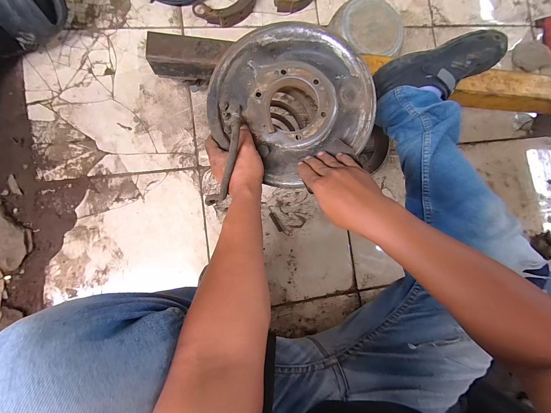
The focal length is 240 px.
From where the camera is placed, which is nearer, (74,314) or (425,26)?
(74,314)

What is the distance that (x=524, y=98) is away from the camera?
63.7 cm

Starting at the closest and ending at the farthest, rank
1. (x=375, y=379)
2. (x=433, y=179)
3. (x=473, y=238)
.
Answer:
(x=375, y=379)
(x=473, y=238)
(x=433, y=179)

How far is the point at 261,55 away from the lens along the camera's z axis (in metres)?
0.411

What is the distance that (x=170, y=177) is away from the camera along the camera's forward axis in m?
0.648

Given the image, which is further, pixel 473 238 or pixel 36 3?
pixel 36 3

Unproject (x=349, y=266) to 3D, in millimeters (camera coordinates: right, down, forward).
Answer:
(217, 175, 704)

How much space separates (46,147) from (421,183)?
0.868 metres

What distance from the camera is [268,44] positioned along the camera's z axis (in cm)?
40.5

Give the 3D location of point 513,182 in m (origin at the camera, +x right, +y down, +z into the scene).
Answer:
(0.813, -0.081, 0.823)

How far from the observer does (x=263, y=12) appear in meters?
0.698

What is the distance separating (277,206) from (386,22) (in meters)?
0.554

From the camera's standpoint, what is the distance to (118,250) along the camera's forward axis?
0.619 meters

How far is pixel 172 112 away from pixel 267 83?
0.371m

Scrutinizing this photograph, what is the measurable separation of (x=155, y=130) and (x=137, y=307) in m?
0.543

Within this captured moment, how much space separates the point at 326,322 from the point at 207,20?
90.3cm

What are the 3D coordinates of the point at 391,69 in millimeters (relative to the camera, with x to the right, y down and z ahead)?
(233, -276, 486)

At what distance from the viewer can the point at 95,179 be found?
61.8 cm

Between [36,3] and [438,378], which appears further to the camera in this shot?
[36,3]

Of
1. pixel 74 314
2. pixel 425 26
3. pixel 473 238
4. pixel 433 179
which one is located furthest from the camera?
pixel 425 26

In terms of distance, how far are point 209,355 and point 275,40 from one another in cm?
45.3

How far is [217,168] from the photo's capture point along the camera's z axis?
0.364m

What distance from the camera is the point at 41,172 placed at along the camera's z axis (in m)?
0.605
